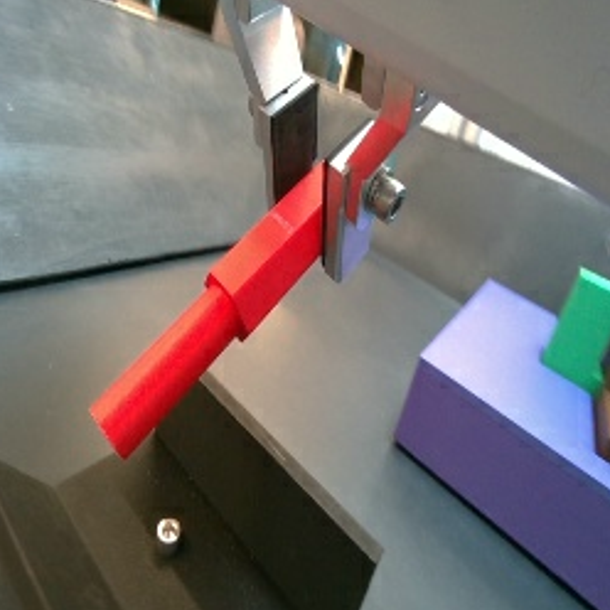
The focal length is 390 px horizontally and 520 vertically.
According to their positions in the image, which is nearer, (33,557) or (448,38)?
(448,38)

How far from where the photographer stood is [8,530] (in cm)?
11.2

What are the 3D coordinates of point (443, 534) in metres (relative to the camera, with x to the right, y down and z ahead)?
(0.078, 0.097, 0.216)

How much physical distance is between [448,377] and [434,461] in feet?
0.14

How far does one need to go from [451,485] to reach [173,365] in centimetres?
19.9

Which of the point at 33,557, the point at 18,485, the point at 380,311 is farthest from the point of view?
the point at 380,311

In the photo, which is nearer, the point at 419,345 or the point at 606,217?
the point at 419,345

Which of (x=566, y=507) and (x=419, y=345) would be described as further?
(x=419, y=345)

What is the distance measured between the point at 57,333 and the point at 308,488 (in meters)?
0.19

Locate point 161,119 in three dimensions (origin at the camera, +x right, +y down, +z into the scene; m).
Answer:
(-0.147, -0.143, 0.388)

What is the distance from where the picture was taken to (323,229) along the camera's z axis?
0.14 metres

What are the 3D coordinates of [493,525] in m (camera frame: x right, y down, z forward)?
(0.114, 0.100, 0.233)

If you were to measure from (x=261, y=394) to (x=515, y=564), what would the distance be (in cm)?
16.6

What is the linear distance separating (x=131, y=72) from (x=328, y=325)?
271mm

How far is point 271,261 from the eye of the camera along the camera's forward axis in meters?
0.12

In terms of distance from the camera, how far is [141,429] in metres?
0.10

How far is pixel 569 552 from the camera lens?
0.682 ft

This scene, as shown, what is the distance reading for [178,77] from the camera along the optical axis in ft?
1.38

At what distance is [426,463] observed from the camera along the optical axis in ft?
0.81

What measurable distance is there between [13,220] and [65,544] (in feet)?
0.68

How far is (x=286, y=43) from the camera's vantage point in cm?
12.5

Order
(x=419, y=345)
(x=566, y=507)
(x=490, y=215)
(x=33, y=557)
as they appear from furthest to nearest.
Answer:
(x=490, y=215) → (x=419, y=345) → (x=566, y=507) → (x=33, y=557)

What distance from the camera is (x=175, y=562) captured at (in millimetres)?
153
